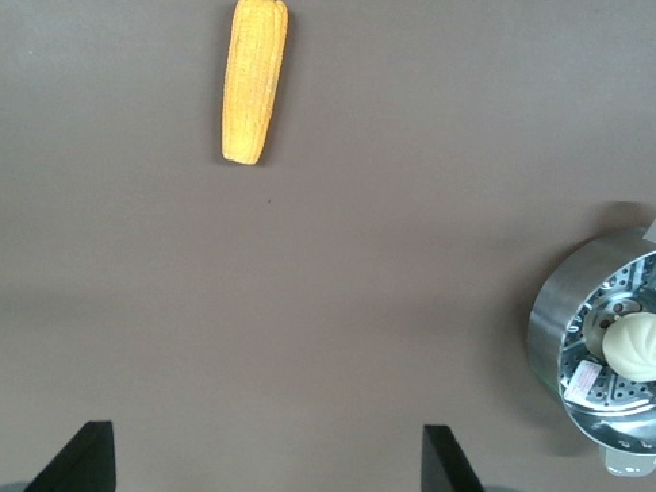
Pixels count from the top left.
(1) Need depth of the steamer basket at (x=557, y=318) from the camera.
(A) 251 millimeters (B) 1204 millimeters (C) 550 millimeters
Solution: C
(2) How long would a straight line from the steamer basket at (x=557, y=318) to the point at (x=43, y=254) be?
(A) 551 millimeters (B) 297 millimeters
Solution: A
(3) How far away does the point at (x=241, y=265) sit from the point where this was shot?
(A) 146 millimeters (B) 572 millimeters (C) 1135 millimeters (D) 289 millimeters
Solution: B
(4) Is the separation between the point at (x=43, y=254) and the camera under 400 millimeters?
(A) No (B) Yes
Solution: A
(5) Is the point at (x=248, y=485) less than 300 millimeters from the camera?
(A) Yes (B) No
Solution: B
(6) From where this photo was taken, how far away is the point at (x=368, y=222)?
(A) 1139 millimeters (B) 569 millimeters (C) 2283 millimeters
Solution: B
